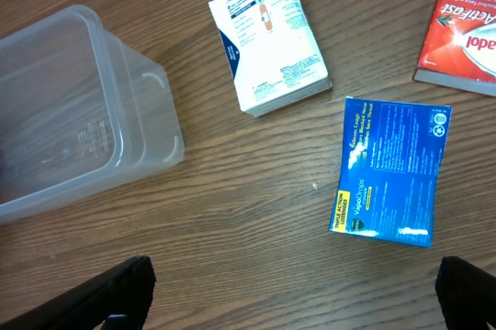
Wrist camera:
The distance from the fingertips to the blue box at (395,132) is 17.1 cm.
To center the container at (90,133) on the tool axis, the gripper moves 23.1 cm to the left and 3.7 cm down.
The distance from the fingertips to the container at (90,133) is 34.1 cm.
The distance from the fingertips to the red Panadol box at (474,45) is 22.6 cm.
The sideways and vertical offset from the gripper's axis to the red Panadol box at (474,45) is 13.7 cm to the right and 6.0 cm up.
